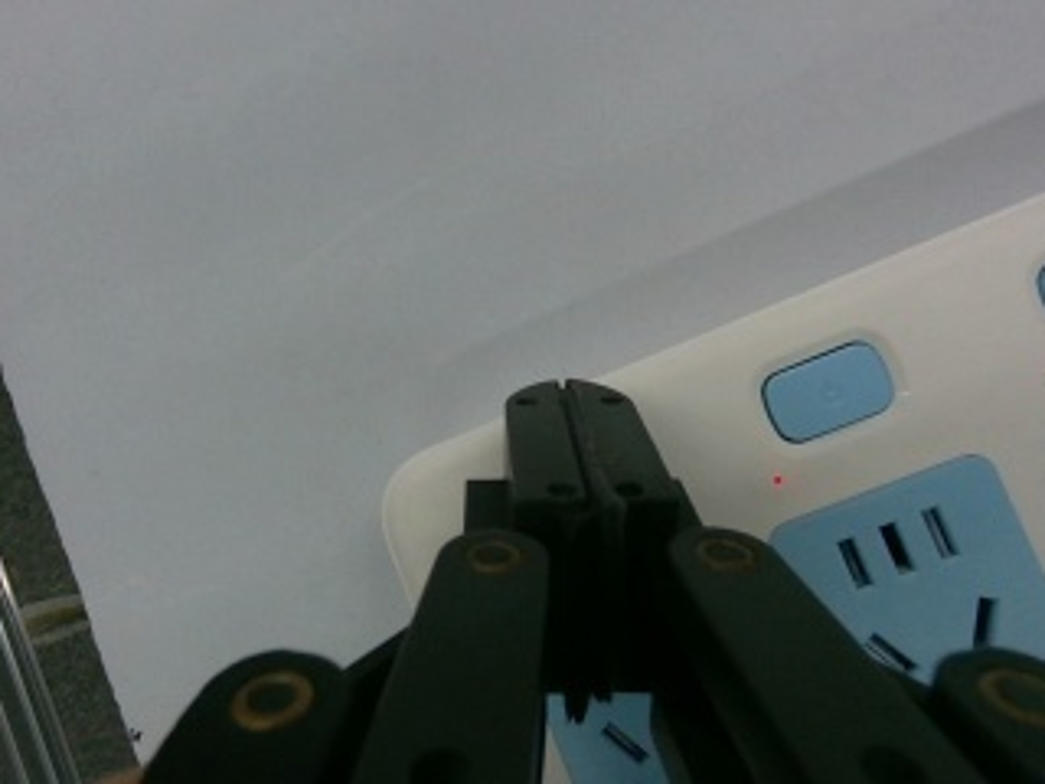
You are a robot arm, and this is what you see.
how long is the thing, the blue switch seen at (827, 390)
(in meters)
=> Approx. 0.019 m.
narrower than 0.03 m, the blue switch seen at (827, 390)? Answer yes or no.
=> Yes.
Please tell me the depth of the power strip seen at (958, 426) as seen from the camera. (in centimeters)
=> Approx. 10.4 cm.
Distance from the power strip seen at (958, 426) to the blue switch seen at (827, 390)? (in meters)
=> Approx. 0.019 m.
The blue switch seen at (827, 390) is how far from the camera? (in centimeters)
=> Approx. 10.7 cm.
